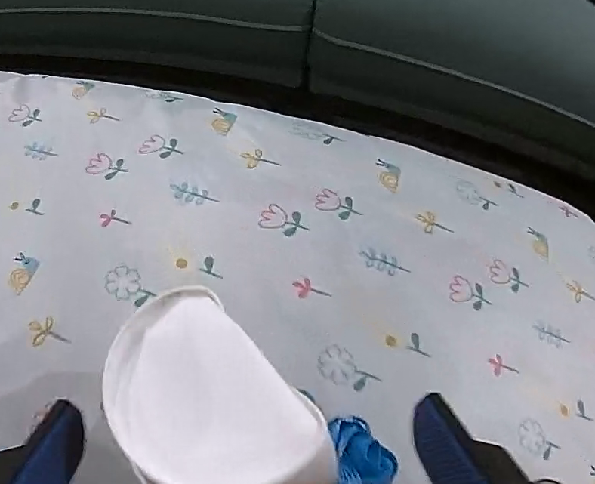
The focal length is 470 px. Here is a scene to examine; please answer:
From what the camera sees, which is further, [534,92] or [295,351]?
[534,92]

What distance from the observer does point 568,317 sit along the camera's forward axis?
0.217m

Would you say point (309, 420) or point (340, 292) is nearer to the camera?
point (309, 420)

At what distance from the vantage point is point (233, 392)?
89 millimetres

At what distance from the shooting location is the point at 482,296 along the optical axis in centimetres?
21.6

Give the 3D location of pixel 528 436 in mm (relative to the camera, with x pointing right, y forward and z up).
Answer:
(106, 177, -84)

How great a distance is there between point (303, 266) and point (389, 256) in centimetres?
4.3

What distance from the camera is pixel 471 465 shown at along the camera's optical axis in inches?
3.29

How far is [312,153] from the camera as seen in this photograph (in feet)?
0.826

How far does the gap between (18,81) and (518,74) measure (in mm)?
605

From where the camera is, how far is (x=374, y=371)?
18.5cm

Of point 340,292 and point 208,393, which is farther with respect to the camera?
point 340,292

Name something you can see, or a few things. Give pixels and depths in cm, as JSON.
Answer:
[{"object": "bright blue crumpled scrap", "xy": [362, 457], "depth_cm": 14.4}, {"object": "white paper cup", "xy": [214, 423], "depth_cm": 8.4}]

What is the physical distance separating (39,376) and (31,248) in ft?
0.214

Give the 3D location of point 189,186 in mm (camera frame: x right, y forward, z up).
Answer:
(-54, 226, 28)

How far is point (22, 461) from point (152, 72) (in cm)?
73.8

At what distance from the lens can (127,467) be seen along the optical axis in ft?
0.482

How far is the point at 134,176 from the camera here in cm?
22.5
